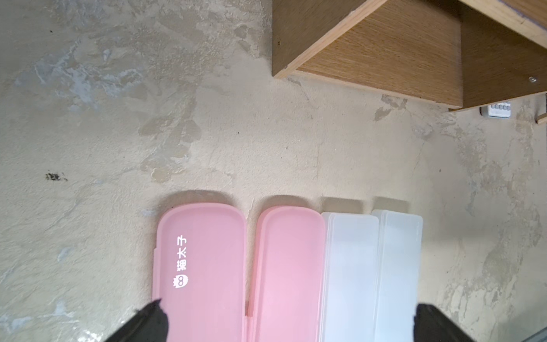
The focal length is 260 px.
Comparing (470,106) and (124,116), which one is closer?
(124,116)

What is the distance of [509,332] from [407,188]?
1.258 ft

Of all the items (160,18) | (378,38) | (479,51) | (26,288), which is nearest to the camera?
(26,288)

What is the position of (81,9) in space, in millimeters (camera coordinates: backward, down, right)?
(-212, -116, -146)

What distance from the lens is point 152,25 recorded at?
231 millimetres

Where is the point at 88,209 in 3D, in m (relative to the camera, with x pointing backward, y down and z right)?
(-0.210, 0.028, -0.139)

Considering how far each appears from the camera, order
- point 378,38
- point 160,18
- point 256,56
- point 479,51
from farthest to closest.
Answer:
point 479,51
point 378,38
point 256,56
point 160,18

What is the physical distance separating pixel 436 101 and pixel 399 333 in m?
0.303

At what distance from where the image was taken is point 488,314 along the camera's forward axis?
425 mm

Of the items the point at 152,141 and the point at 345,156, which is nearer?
the point at 152,141

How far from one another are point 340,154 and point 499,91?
0.243 m

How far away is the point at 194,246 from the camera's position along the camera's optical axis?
220 millimetres

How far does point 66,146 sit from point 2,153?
0.111 feet

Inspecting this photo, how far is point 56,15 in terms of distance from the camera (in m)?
0.206

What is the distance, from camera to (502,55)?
323mm

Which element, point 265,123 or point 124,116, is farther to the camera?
point 265,123

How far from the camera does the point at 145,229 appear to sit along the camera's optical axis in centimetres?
22.4

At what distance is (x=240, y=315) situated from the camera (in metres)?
0.235

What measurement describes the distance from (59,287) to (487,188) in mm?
590

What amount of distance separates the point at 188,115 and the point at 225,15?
0.327 ft

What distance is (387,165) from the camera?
33.6cm

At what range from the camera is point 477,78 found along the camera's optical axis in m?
0.353

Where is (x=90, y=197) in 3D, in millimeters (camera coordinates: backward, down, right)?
(-211, 19, -138)
